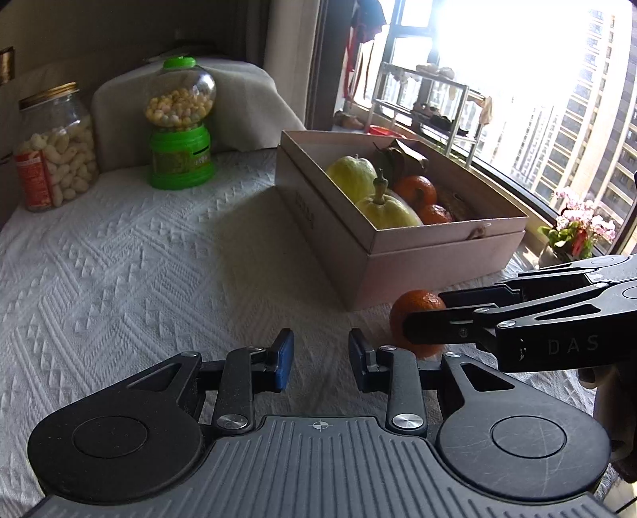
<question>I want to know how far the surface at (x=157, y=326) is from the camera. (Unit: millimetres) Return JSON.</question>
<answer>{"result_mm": 170}</answer>
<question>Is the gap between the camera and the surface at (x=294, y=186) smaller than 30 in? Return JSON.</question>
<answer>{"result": true}</answer>
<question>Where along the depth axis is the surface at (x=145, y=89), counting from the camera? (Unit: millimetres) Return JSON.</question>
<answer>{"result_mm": 253}</answer>
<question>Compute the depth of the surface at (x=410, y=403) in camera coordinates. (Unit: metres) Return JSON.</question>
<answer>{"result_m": 0.068}</answer>
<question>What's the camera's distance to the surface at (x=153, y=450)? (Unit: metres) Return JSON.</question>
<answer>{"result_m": 0.045}</answer>
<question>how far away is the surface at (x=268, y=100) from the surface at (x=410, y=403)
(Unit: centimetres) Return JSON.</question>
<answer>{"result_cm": 35.8}</answer>
